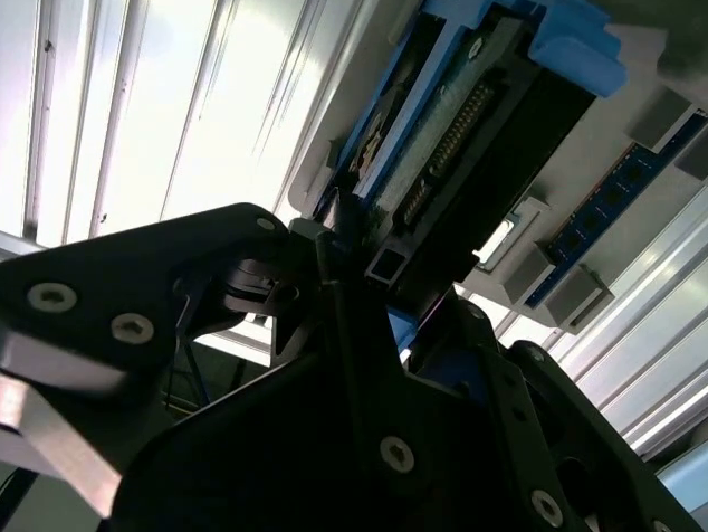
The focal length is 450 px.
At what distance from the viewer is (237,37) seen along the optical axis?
22.4 centimetres

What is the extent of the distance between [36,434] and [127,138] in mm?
229

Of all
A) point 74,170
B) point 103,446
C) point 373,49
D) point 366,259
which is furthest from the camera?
point 74,170

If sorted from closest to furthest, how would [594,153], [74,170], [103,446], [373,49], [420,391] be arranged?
[103,446] → [420,391] → [373,49] → [594,153] → [74,170]

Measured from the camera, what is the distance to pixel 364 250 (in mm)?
119

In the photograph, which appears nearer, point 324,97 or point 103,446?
point 103,446

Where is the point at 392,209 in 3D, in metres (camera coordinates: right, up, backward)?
(0.010, 0.014, -0.113)

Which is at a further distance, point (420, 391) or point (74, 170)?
point (74, 170)

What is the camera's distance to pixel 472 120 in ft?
0.311

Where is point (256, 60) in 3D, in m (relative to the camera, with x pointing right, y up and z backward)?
(-0.051, 0.107, -0.229)

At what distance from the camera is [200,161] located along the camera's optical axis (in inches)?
10.21

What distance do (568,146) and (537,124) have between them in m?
0.175

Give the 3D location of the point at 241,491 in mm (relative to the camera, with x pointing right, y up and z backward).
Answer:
(-15, -30, -58)

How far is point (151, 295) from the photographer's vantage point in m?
0.074

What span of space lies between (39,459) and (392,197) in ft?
0.300

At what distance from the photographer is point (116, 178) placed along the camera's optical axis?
0.266 metres

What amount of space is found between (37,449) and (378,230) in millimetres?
83

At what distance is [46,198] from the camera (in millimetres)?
274

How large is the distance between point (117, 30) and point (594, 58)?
0.765 ft

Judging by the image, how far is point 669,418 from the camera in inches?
14.45

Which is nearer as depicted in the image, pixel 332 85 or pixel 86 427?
pixel 86 427

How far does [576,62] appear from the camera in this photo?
0.082m

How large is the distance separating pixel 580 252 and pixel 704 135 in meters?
0.085
